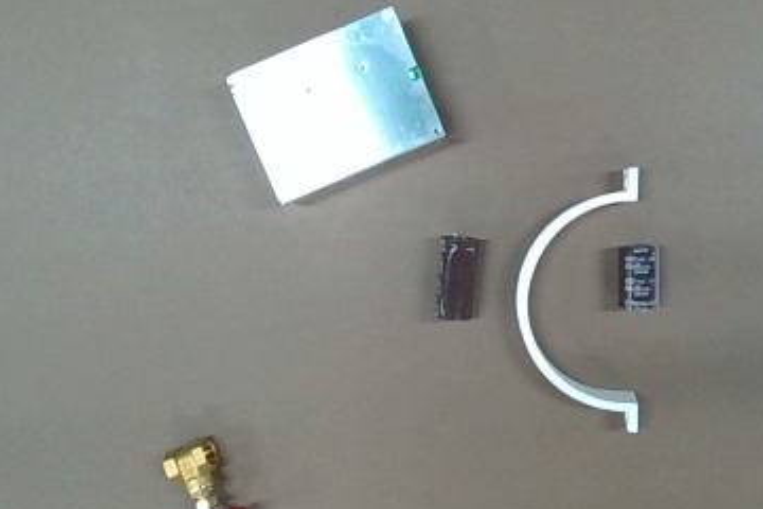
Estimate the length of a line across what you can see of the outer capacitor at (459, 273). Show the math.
True size ≈ 6.3 cm
Opposite edges: (453, 321), (464, 236)
Size in pixels = √((464 − 453)² + (321 − 236)²) = 86 px
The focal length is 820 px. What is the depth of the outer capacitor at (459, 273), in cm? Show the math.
Depth = focal length × true size / size in pixels = 820 × 6.3 / 86 = 60.1 cm
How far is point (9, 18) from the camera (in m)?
0.616
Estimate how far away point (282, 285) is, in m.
0.636
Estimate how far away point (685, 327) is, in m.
0.638
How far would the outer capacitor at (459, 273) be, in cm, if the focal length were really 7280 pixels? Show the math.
Depth = focal length × true size / size in pixels = 7280 × 6.3 / 86 = 533.3 cm
